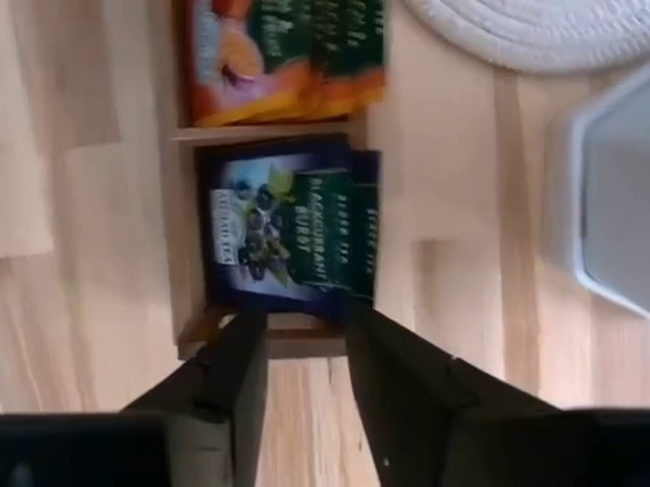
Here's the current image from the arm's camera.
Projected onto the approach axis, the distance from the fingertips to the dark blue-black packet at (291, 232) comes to 0.064 metres.
